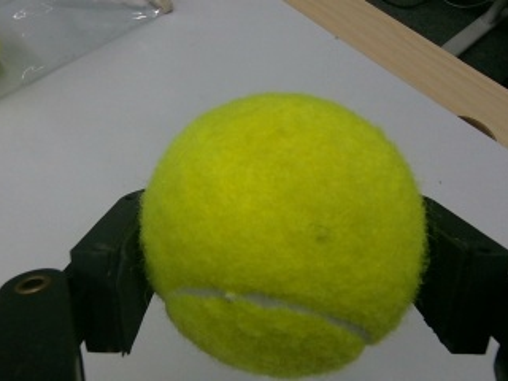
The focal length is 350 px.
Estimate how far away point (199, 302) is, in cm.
6.5
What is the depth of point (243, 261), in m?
0.060
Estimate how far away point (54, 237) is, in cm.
22.1
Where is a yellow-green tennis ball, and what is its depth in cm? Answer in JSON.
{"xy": [283, 210], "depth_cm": 6.1}
